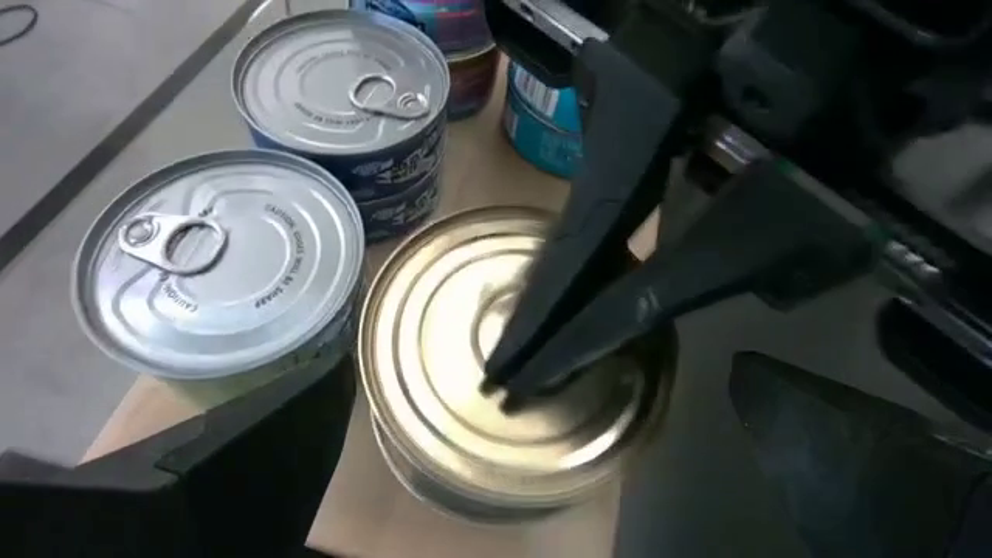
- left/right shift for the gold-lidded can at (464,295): Left: 2.1 cm
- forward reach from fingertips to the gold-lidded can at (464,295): 4.0 cm
